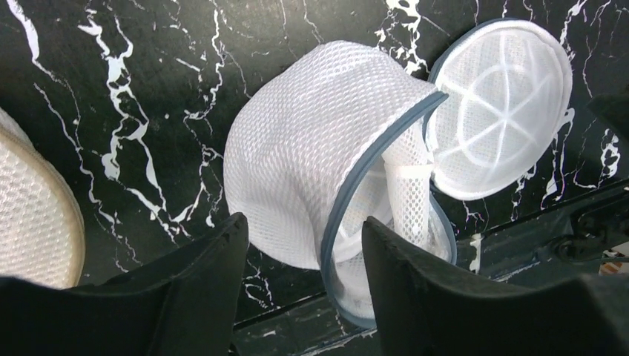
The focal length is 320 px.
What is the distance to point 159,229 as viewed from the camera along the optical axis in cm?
26.6

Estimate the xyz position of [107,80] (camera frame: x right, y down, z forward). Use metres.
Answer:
(-0.140, -0.070, 0.221)

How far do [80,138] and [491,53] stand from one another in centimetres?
32.9

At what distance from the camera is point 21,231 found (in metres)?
0.16

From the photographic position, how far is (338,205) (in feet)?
0.42

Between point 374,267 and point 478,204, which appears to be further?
point 478,204

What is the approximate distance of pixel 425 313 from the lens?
0.07m

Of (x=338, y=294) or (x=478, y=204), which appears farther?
(x=478, y=204)

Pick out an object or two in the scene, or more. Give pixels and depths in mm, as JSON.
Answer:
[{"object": "bag", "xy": [311, 148], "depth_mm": 146}]

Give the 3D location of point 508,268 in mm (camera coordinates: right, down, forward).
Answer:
(238, 104, 377)

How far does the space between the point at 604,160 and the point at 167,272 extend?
456 mm

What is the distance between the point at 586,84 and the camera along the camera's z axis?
311 millimetres

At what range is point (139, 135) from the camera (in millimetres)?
238

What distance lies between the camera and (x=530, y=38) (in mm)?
270

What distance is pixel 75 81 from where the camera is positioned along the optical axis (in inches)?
8.53

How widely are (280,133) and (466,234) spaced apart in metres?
0.27

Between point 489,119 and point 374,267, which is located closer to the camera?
point 374,267

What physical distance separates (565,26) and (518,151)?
117mm
